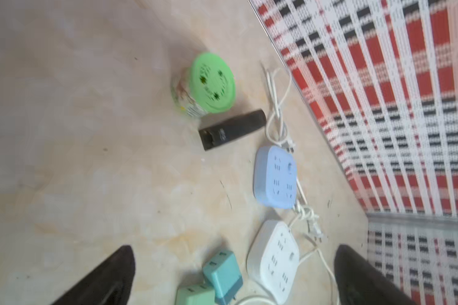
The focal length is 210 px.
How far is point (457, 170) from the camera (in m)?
0.578
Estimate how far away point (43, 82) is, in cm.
17.7
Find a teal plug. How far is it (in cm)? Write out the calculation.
Position in the image: (222, 274)
Endpoints: (210, 284), (240, 271)
Span in the image = √((240 − 210)² + (284 − 271)²) = 33 px
True span ≈ 4.2 cm
Depth = focal length × true span ÷ span in the image = 210 × 4.2 ÷ 33 = 26.7 cm
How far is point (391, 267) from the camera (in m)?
0.748
